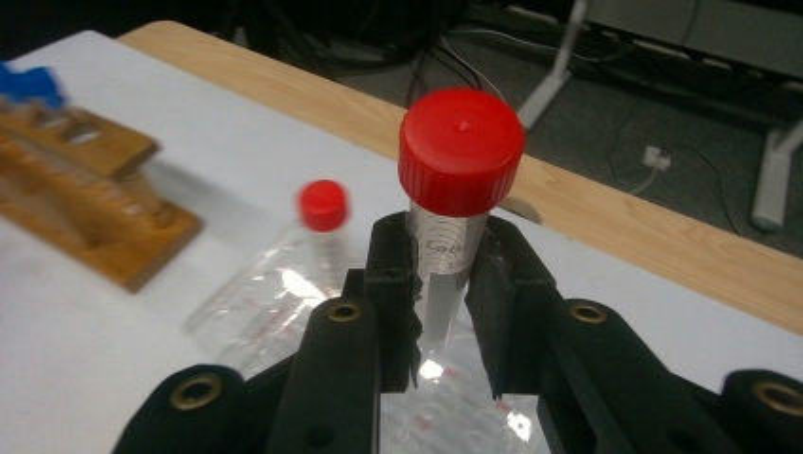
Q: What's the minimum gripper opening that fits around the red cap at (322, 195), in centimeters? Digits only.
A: 1.9
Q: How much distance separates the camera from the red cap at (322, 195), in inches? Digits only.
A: 6.5
